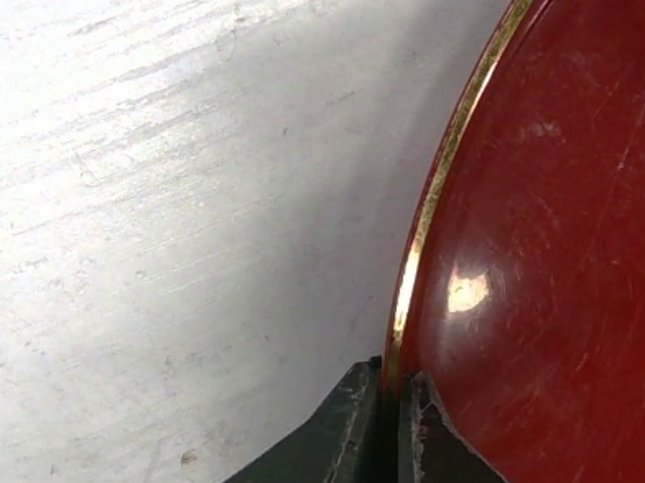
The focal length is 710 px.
### Please report the distance between the lens and point column 171, row 230.
around 14.4 cm

### What depth does the camera see point column 556, row 179 at?
around 14.6 cm

### Work out how far point column 181, row 97 is from the camera's viewpoint.
around 14.0 cm

